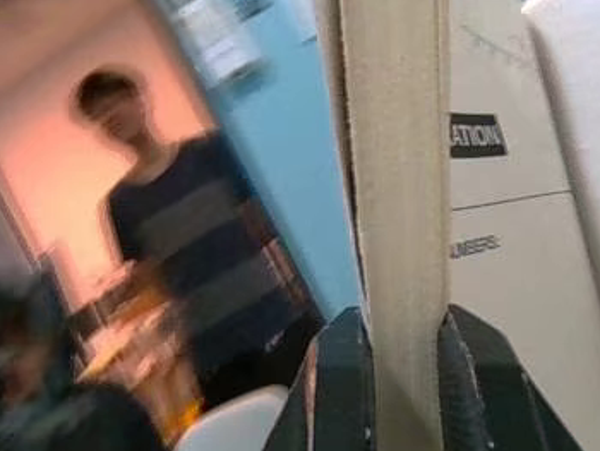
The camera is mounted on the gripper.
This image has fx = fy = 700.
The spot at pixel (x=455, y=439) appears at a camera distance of 3 inches.
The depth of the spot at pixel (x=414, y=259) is 4 inches.
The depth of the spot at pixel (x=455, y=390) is 3 inches.
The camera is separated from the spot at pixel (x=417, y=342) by 4 inches.
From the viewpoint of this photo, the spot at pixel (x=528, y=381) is 3 inches away.
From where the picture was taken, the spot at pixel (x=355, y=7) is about 4 inches away.
